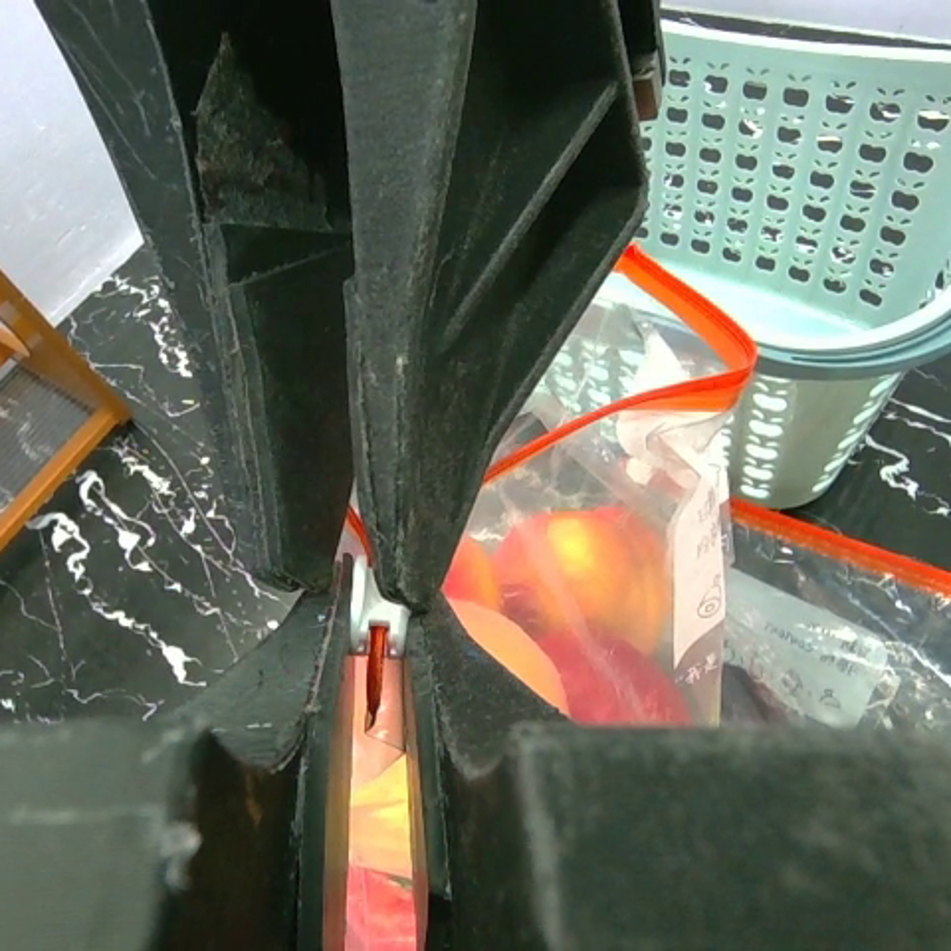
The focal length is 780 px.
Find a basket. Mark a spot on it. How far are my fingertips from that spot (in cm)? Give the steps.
Where the fingertips would meet: pixel (380, 580), depth ≈ 14.9 cm
Basket: pixel (843, 189), depth ≈ 42.9 cm
Ahead = object depth − fingertip depth = 42.9 − 14.9 = 28.0 cm
Right of the fingertips ≈ 25.5 cm
Down from the fingertips ≈ -18.2 cm
Distance = √(ahead² + right² + down²) = √(28.0² + 25.5² + (-18.2)²) = 42.0 cm
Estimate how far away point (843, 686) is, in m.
0.38
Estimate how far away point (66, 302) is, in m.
0.73
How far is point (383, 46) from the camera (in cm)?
8.2
